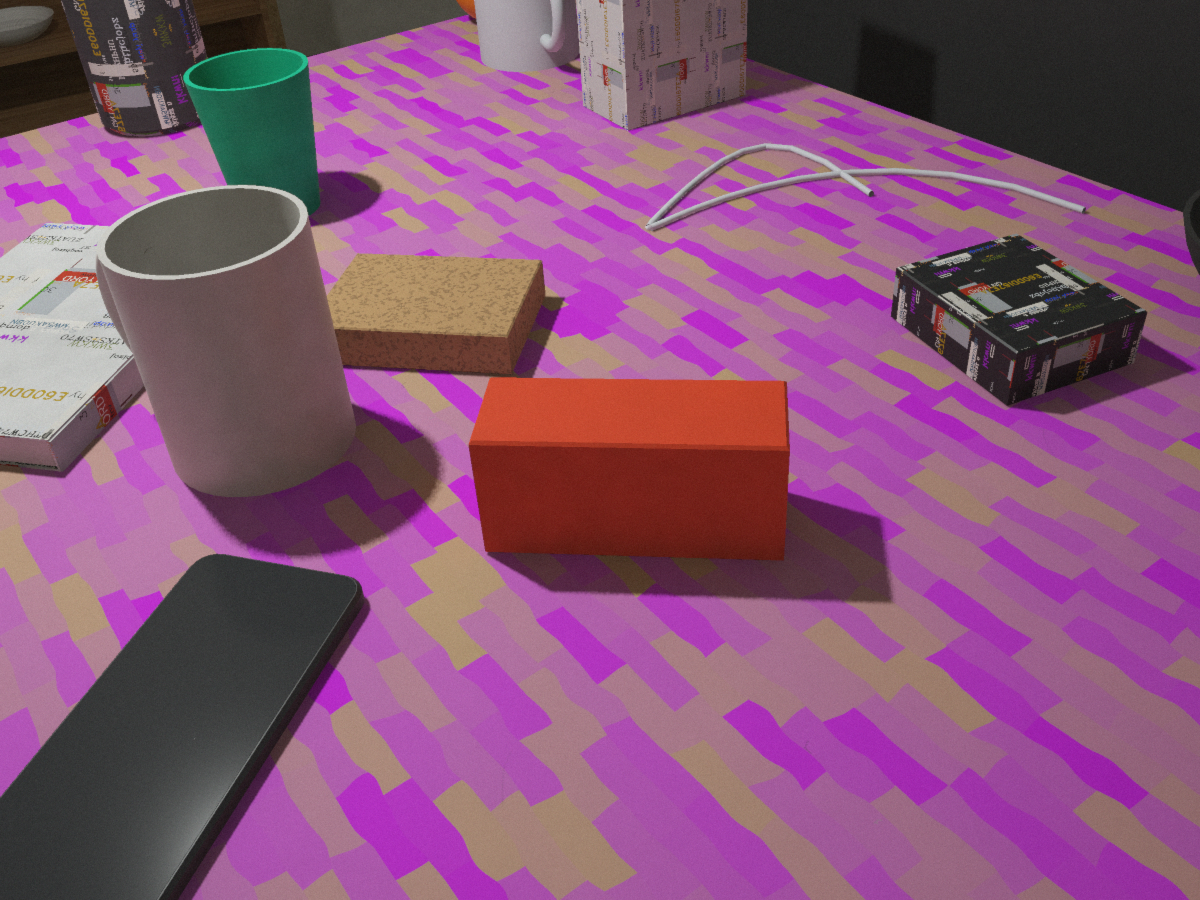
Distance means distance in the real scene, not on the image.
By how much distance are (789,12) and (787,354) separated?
21.98 inches

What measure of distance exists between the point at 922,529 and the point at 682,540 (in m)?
0.096

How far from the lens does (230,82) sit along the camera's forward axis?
696 mm

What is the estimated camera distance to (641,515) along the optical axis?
0.433 m

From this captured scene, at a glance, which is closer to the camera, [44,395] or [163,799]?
[163,799]

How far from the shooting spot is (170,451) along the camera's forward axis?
0.495 meters

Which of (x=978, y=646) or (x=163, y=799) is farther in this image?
(x=978, y=646)

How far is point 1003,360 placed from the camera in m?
0.504

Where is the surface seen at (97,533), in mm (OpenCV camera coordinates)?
(-209, 35, 478)

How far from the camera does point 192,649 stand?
41.0 cm

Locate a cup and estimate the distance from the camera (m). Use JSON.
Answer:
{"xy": [259, 119], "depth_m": 0.654}

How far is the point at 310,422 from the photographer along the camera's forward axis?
1.594 feet

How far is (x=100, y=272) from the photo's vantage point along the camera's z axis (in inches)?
19.87

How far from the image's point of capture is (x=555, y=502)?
1.423ft

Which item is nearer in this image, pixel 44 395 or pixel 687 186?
pixel 44 395

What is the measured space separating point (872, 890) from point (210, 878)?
0.644ft

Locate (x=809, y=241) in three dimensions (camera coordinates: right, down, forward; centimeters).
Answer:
(11.8, -11.7, 64.6)

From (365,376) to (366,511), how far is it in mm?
104

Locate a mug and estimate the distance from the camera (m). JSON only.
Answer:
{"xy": [230, 336], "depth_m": 0.445}
